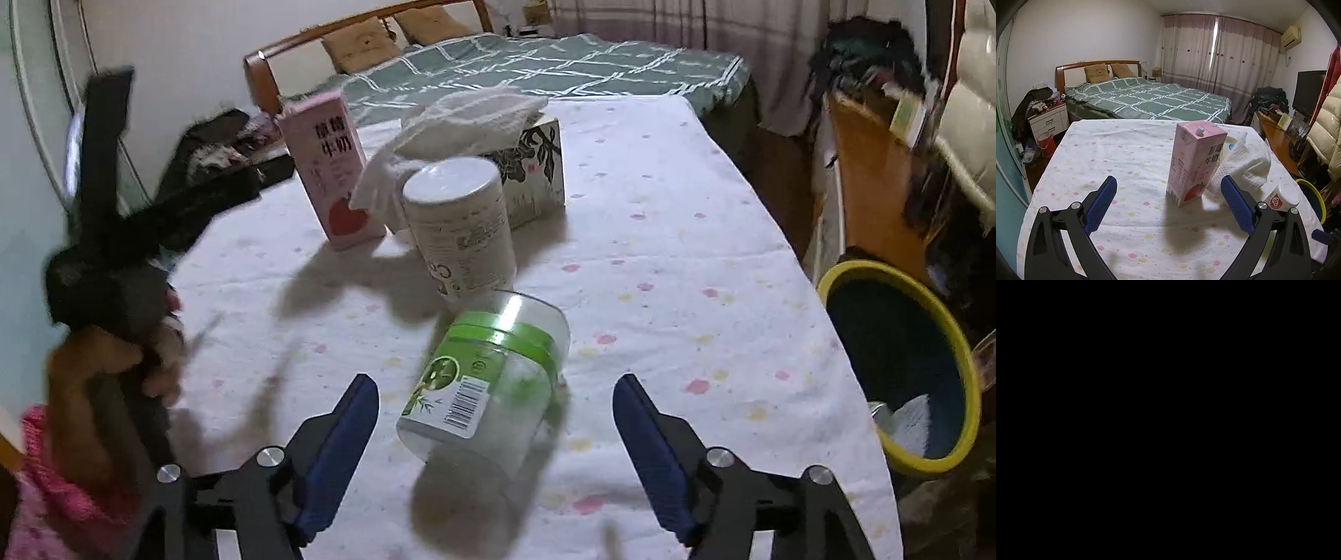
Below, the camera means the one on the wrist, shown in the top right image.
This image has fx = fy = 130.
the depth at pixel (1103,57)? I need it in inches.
75.2 inches.
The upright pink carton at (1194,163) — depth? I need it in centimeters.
14.3 centimeters.
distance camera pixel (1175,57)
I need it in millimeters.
2890 millimeters.
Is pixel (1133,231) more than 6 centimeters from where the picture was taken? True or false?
True.
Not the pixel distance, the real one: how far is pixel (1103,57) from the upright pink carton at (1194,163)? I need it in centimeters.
270.2 centimeters.
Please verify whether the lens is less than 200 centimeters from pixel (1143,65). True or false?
False.
